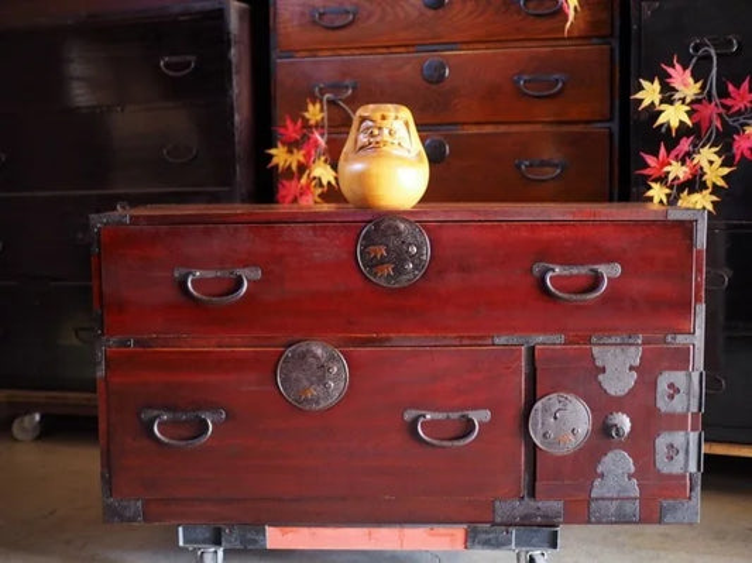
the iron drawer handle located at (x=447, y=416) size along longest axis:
0.5 feet
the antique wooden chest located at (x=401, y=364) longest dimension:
3.6 feet
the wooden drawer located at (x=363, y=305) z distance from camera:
7.5 feet
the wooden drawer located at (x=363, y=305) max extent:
3.5 feet
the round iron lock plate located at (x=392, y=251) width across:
0.4 feet
